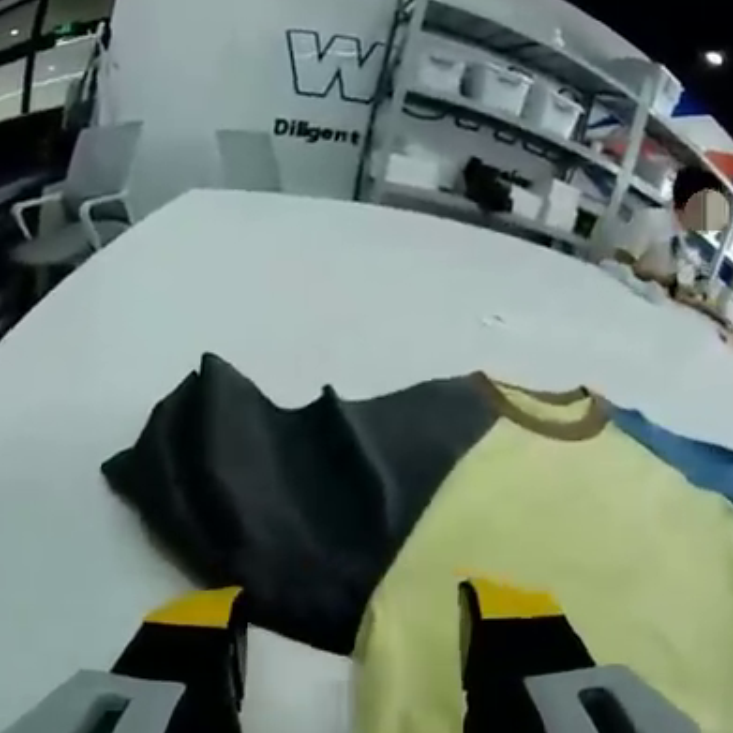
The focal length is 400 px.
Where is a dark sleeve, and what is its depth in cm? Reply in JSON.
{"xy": [289, 505], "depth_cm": 16.6}
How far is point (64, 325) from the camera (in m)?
0.271
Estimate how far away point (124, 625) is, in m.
0.121
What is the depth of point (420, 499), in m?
0.196
